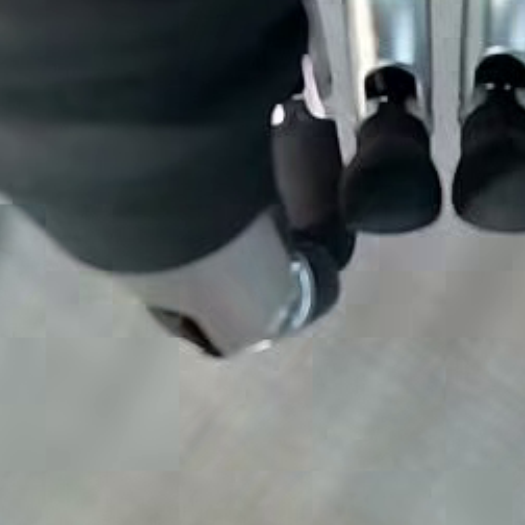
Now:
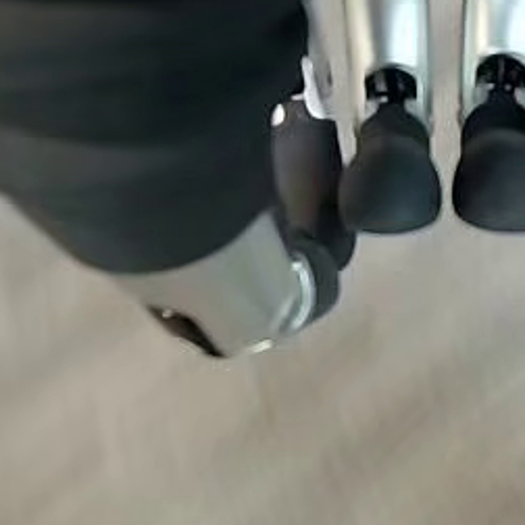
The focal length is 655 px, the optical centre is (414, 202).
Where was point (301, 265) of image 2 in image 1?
on the gripper
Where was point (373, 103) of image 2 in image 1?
on the gripper
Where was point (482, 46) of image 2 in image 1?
moved
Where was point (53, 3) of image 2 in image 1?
on the gripper
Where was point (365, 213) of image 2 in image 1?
on the gripper
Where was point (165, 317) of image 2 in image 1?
on the gripper
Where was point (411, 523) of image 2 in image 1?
out of view
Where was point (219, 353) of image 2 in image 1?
on the gripper
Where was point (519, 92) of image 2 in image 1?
on the gripper
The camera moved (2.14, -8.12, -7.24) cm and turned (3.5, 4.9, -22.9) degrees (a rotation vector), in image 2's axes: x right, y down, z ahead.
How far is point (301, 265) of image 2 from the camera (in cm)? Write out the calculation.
In image 1: it moves with the camera, so can't triangulate
Depth by eye ~ 9.9 cm
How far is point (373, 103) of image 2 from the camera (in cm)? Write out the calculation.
In image 1: it moves with the camera, so can't triangulate
Depth by eye ~ 13.7 cm
